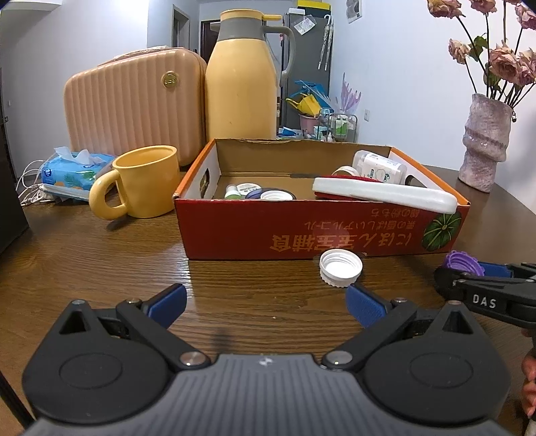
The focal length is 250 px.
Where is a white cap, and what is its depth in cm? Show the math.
Pixel: (341, 268)
Endpoints: (318, 263), (361, 273)
Span in pixels = √((361 - 318)² + (273 - 263)²) = 44 px
Actual span ≈ 4.1 cm
Distance from the camera = focal length · actual span / span in pixels = 250 · 4.1 / 44 = 23.3 cm
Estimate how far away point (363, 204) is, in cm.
21.6
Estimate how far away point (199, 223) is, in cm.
22.2
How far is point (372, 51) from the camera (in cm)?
139.6
